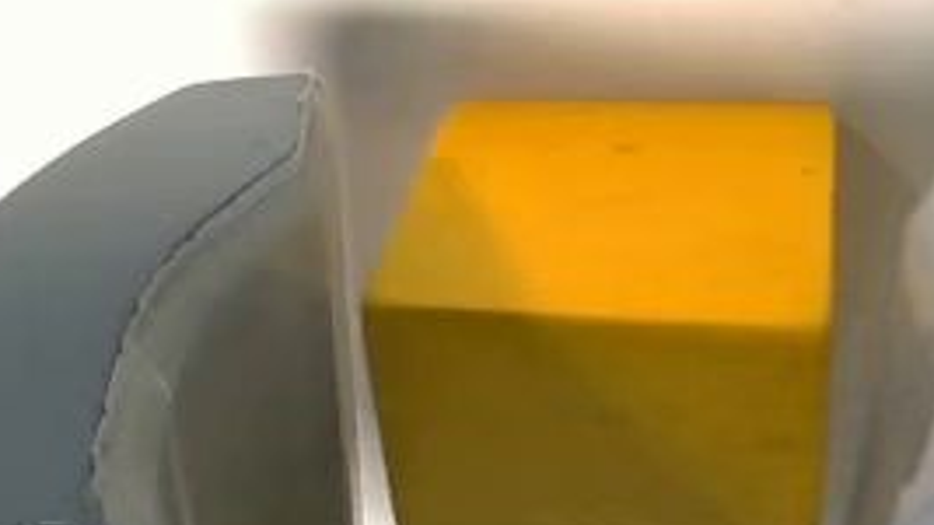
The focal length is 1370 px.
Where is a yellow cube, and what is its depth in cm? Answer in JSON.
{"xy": [599, 285], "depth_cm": 11.7}
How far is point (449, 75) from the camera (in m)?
0.153
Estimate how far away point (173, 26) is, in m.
0.161
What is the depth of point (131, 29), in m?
0.163
